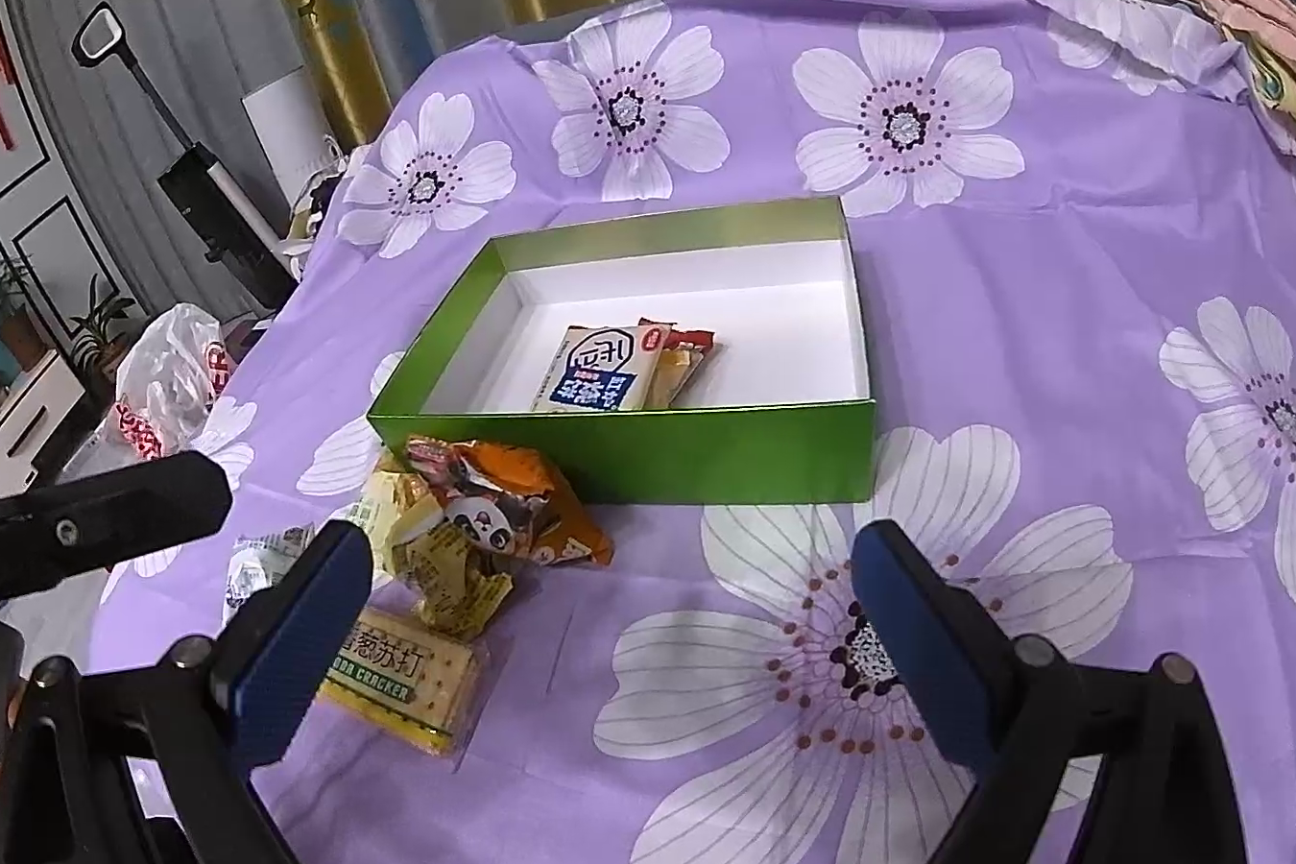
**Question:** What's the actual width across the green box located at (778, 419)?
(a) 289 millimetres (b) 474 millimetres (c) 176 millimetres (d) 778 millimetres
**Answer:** a

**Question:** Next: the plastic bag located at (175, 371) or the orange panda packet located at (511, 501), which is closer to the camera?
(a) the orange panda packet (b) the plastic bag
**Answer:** a

